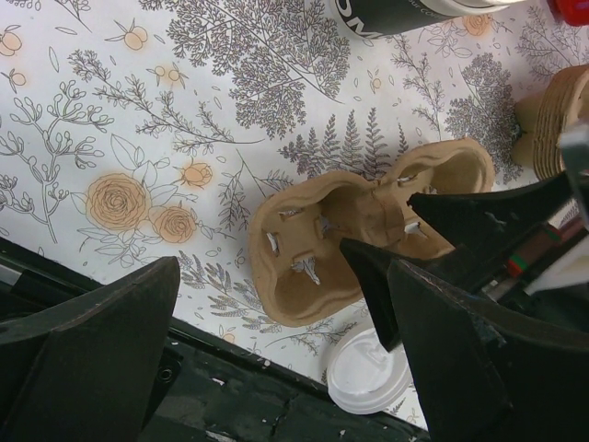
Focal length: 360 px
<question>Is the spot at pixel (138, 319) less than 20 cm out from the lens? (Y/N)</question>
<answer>Y</answer>
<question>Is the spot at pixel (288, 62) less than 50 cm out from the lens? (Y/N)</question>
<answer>Y</answer>
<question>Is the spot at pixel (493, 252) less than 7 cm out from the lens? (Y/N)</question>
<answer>N</answer>
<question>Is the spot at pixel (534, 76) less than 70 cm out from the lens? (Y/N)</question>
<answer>Y</answer>
